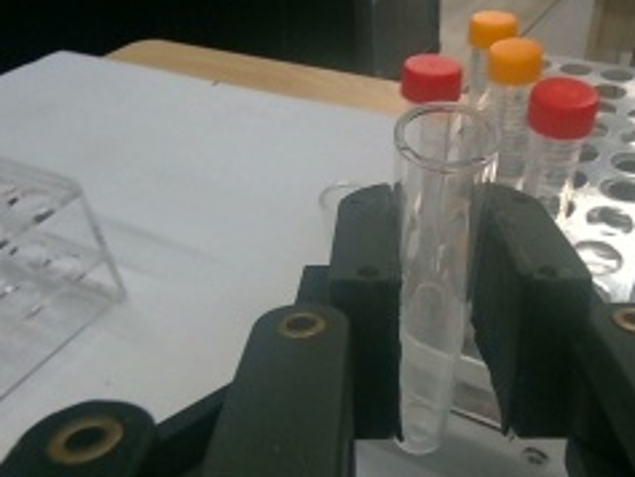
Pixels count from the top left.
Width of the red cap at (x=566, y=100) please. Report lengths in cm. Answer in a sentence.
The width of the red cap at (x=566, y=100) is 2.0cm.
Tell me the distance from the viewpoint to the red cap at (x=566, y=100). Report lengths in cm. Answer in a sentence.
The red cap at (x=566, y=100) is at a depth of 17.4cm.
